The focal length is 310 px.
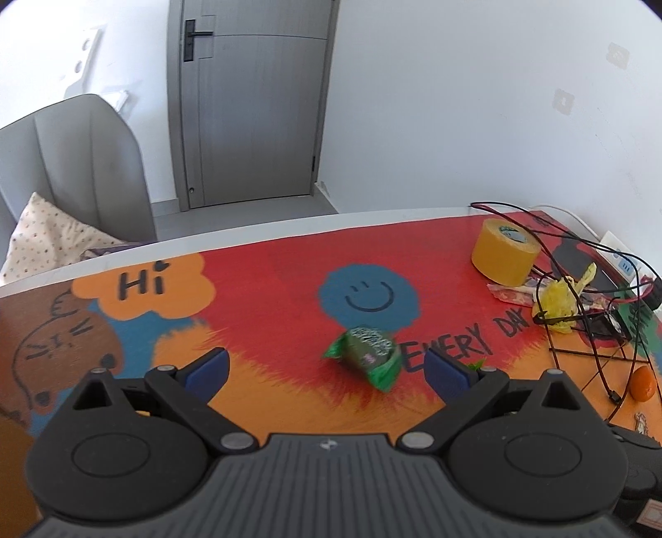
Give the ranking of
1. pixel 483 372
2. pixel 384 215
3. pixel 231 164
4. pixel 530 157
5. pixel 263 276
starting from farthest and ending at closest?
pixel 231 164 > pixel 530 157 > pixel 384 215 > pixel 263 276 > pixel 483 372

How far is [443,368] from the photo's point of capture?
0.119 m

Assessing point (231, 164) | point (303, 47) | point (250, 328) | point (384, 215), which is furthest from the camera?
point (231, 164)

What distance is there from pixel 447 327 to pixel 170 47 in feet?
5.415

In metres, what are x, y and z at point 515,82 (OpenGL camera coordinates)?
(0.474, 0.491, -0.550)

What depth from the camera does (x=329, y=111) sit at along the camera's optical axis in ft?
5.083

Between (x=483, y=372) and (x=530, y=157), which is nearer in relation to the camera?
(x=483, y=372)

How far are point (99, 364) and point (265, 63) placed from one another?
1630 mm

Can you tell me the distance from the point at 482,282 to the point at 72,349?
417 mm

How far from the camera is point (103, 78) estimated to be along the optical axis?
0.975 metres

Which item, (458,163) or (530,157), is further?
(458,163)

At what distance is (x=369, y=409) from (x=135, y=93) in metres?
1.691

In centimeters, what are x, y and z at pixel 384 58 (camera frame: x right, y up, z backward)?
(23.3, 88.7, -100.4)

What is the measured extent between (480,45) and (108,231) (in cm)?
110.1

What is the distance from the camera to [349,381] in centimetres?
21.4

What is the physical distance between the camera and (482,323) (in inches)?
10.67

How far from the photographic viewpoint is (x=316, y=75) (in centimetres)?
144.1

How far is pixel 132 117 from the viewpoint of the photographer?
3.908 ft

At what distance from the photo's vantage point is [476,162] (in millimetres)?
759

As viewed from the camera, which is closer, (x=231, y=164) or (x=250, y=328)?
(x=250, y=328)

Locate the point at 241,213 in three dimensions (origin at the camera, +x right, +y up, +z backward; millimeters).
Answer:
(-497, 369, -1707)

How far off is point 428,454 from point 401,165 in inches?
45.91

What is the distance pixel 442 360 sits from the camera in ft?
0.403
